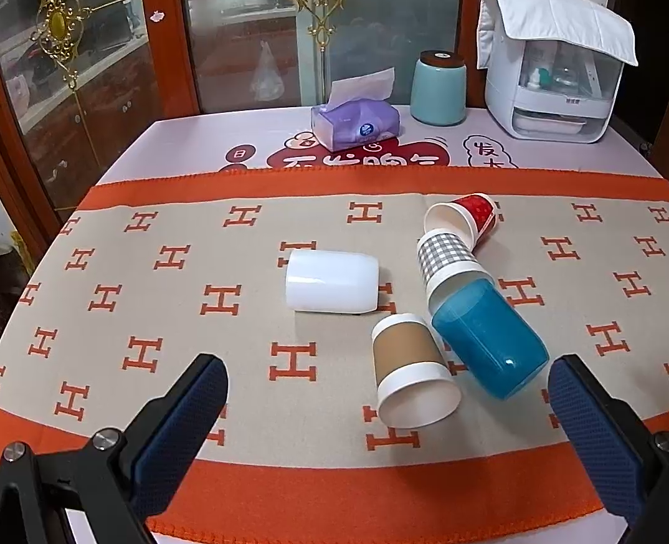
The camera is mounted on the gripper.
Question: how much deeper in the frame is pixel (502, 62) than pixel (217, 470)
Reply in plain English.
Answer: Around 0.291 meters deeper.

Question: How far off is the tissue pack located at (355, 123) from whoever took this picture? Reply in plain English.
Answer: That's 0.623 meters.

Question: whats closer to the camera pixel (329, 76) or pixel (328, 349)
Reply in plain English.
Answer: Pixel (328, 349), I think.

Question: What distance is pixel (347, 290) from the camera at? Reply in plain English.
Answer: That's 0.377 meters.

